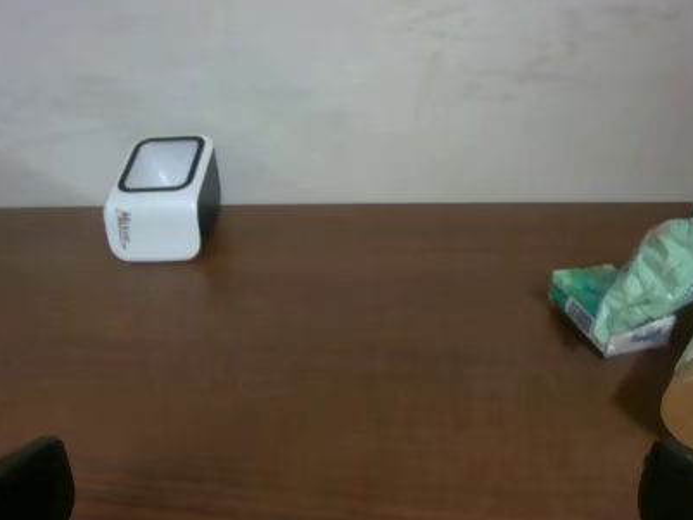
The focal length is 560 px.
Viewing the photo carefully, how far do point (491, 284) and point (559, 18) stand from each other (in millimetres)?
267

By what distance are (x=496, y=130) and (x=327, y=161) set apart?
0.183 meters

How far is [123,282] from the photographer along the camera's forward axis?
0.509 meters

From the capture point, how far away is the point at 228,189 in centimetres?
65.0

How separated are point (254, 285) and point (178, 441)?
0.181 metres

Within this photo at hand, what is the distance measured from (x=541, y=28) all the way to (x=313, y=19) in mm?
220

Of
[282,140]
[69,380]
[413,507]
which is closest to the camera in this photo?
[413,507]

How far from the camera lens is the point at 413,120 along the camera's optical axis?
590 millimetres

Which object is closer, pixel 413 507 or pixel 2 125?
pixel 413 507

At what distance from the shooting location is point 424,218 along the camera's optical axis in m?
0.596

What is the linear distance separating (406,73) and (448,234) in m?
0.168

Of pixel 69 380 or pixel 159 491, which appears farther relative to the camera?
pixel 69 380

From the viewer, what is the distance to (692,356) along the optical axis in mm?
312

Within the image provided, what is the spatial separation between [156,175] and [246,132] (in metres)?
0.119

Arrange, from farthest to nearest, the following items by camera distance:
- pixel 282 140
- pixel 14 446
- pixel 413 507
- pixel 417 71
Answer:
pixel 282 140 → pixel 417 71 → pixel 14 446 → pixel 413 507

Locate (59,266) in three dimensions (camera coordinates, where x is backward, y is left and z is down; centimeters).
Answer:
(-54.4, 27.9, 0.7)

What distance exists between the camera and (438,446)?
321 millimetres

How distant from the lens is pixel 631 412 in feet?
1.103

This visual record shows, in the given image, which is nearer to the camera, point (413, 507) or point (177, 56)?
point (413, 507)

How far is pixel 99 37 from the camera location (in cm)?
58.5

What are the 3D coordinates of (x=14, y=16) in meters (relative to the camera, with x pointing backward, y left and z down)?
(-0.584, 0.347, -0.255)

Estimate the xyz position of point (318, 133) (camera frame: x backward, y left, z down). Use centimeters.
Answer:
(-60.8, 3.0, -13.6)

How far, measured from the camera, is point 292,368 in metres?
0.390
